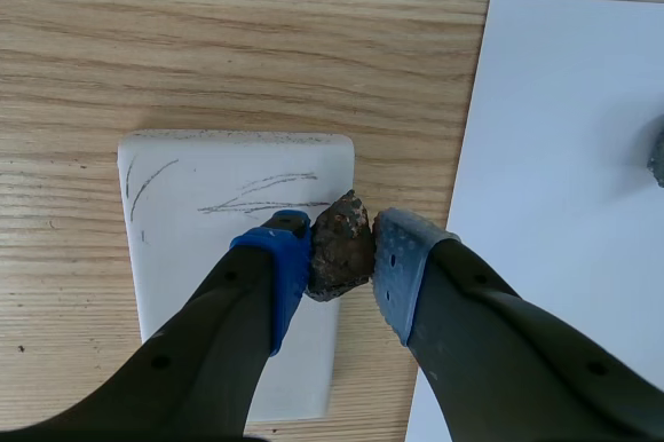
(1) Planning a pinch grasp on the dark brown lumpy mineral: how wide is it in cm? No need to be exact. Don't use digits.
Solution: two centimetres
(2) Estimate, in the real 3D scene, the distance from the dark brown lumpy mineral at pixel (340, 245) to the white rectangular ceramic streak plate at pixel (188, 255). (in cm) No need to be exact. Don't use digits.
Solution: four centimetres
